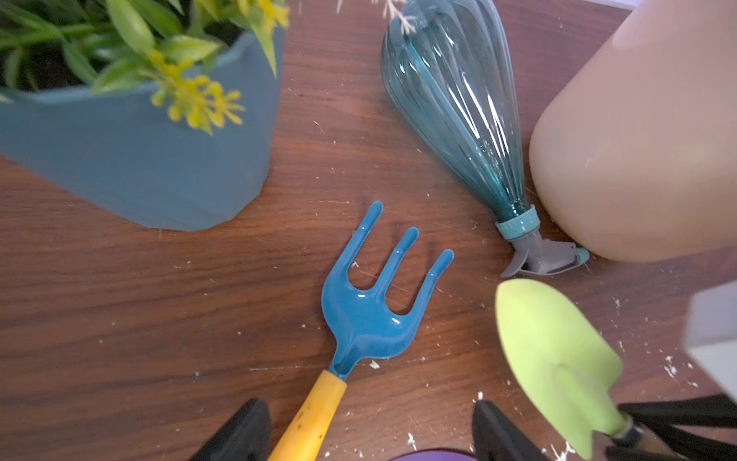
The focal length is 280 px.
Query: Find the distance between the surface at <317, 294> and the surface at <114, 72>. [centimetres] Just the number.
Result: 14.5
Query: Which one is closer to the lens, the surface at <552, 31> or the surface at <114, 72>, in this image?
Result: surface at <114, 72>
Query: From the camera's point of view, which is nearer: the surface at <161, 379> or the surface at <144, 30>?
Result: surface at <144, 30>
